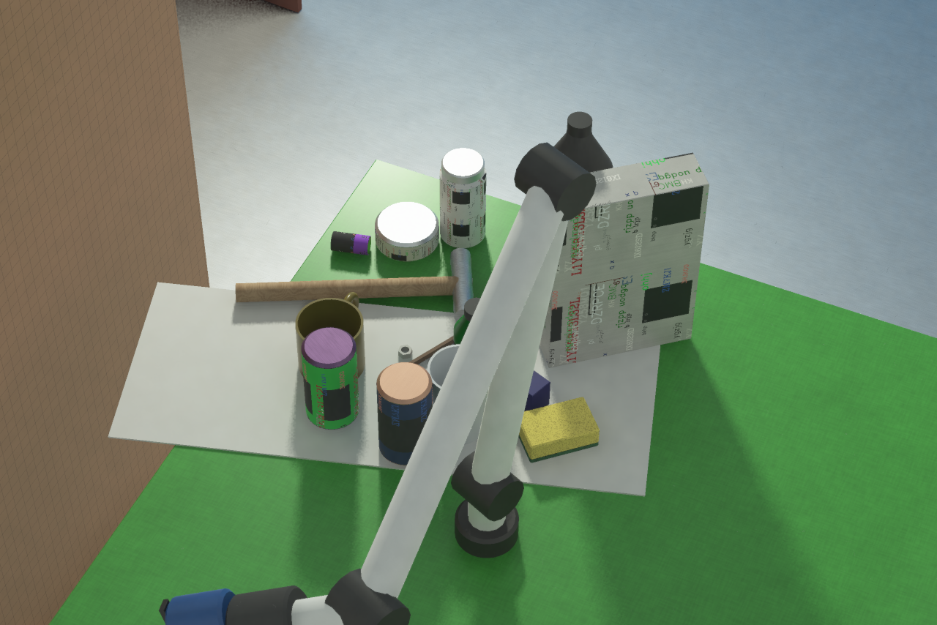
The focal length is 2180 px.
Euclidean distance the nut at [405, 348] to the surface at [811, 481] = 2 ft.
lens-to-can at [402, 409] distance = 8 ft.
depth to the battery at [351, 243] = 9 ft.
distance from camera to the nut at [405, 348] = 9 ft.
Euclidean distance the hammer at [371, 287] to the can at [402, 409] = 1 ft.
